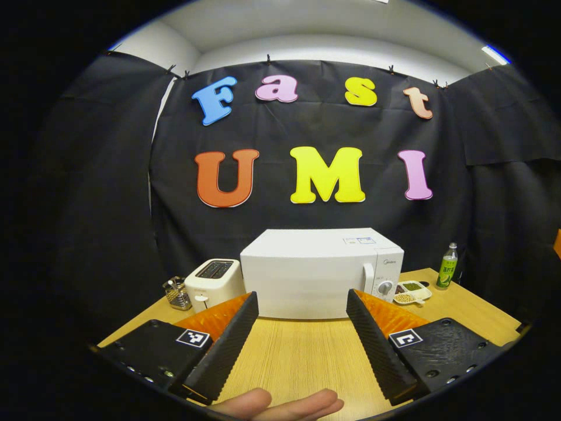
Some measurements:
Depth reading at the microwave oven at (320, 272)?
A. 21.8 centimetres
B. 42.3 centimetres
-> B
Pixel (181, 273) — depth?
A. 287.0 centimetres
B. 160.3 centimetres
C. 89.5 centimetres
D. 50.0 centimetres
-> C
distance camera pixel (168, 169)
A. 133.5 centimetres
B. 53.1 centimetres
C. 84.2 centimetres
D. 33.4 centimetres
-> C
Compute the depth of pixel (448, 293) in camera coordinates.
A. 20.3 centimetres
B. 42.2 centimetres
-> B
From where the camera stands, is pixel (266, 332) or pixel (196, 112) closer?
A. pixel (266, 332)
B. pixel (196, 112)
-> A
